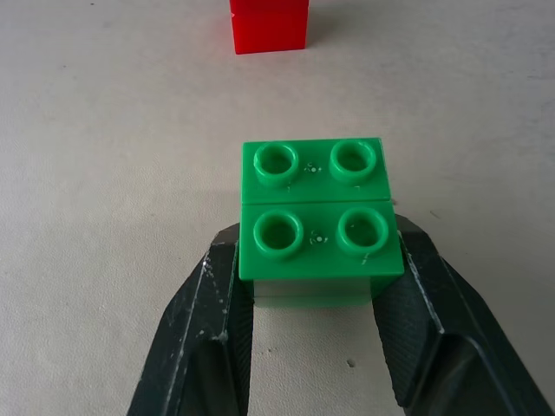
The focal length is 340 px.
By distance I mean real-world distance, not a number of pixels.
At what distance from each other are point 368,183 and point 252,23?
3.81 inches

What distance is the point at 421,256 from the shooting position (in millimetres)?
69

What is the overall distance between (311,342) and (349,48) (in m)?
0.118

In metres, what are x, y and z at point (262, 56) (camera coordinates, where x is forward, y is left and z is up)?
(0.136, 0.006, 0.061)

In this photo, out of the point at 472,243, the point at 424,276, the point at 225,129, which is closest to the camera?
the point at 424,276

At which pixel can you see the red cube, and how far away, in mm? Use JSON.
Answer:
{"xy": [269, 24], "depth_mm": 138}

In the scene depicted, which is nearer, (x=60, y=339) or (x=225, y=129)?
(x=60, y=339)

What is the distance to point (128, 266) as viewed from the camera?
0.101 metres

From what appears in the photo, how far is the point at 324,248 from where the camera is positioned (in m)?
0.070

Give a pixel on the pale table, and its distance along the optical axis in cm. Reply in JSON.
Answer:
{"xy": [113, 147], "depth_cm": 12.0}

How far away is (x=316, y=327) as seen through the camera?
0.075 meters

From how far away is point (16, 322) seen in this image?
10.0cm

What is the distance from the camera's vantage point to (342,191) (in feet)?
0.246

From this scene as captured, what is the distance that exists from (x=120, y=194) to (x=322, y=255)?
7.5 cm

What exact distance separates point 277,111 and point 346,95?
27mm

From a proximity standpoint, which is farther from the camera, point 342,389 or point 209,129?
point 209,129

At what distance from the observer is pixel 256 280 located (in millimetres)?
69

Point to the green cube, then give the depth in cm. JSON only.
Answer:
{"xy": [316, 217], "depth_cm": 7.3}

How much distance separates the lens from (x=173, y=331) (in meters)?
0.063

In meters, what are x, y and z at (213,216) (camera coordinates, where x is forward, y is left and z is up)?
(0.095, 0.018, -0.002)
